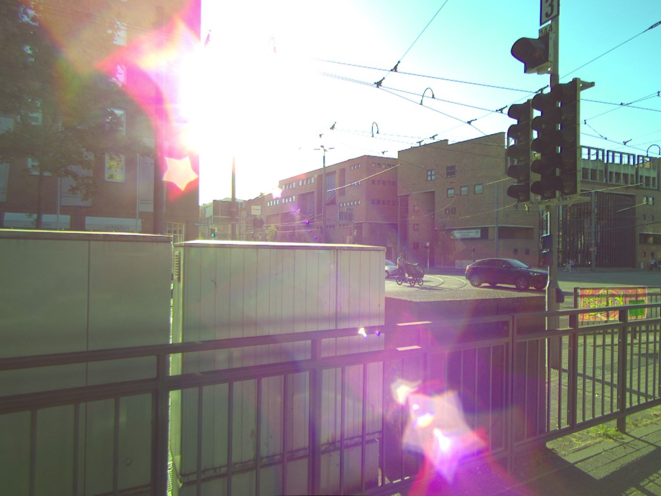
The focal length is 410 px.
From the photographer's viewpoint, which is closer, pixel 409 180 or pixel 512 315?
pixel 512 315

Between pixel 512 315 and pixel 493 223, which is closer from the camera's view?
pixel 512 315

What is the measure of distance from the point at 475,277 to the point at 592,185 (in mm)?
62202

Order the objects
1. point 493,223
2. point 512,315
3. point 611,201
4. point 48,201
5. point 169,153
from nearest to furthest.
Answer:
point 512,315, point 48,201, point 169,153, point 493,223, point 611,201

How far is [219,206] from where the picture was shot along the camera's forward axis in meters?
32.6

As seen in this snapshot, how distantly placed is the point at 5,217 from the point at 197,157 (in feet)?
37.2

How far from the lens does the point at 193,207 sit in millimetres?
27687

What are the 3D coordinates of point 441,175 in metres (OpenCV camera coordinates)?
(19.07, -12.07, 70.42)

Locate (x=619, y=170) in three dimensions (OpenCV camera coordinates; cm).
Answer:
(5207, -1341, 7421)

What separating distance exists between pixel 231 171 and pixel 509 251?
156ft

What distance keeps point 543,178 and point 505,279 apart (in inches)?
680

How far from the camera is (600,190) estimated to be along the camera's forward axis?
7365 centimetres

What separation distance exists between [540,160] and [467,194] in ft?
212

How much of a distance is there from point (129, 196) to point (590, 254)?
60075 mm

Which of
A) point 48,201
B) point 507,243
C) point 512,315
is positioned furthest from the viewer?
point 507,243

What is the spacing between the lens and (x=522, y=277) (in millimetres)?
20485

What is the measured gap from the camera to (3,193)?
741 inches

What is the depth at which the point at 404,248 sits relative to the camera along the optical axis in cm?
6972

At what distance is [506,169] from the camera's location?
562cm

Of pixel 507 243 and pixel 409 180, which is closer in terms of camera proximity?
pixel 507 243

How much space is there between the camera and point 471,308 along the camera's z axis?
1204 cm

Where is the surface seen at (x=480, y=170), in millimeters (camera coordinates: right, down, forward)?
(23725, -11849, 64911)

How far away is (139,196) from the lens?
21.9 metres
